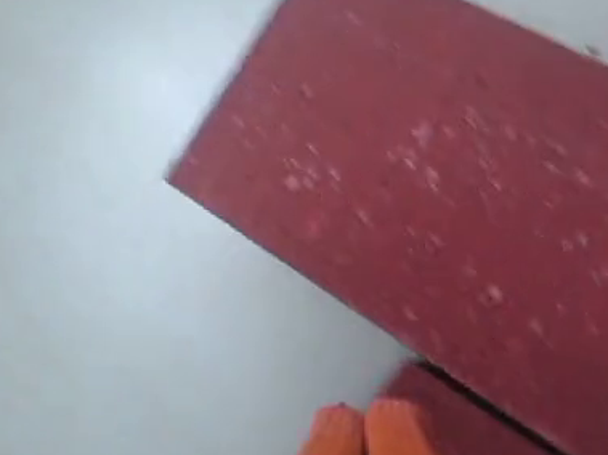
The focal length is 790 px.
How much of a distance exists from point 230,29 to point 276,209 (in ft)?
0.391

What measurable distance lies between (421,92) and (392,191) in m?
0.037

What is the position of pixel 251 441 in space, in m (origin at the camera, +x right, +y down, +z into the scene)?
(-0.022, 0.091, 0.336)

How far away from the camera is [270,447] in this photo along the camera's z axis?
13.07 inches

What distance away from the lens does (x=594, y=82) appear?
0.257m

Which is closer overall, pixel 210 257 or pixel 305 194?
pixel 305 194

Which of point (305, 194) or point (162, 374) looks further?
point (162, 374)

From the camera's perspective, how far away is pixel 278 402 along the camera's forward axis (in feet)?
1.094

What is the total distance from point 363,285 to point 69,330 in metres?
0.170

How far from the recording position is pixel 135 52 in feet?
1.277

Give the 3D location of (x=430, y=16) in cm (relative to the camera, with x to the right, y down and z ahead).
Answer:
(4.5, -7.5, 28.1)

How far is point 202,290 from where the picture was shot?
1.166ft

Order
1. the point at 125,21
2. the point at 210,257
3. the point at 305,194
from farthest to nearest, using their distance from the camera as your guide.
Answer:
the point at 125,21, the point at 210,257, the point at 305,194

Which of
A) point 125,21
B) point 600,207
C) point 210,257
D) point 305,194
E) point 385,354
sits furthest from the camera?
point 125,21

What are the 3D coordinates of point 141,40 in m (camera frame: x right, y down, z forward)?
(-0.076, -0.089, 0.389)

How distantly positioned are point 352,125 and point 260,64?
0.045 m

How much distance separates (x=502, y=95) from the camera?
267 mm

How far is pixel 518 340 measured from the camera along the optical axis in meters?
0.251

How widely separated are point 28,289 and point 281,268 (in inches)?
5.18

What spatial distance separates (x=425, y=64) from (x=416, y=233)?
60mm

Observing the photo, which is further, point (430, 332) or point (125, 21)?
point (125, 21)

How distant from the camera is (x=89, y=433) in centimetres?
36.7

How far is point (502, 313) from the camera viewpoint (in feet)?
0.833
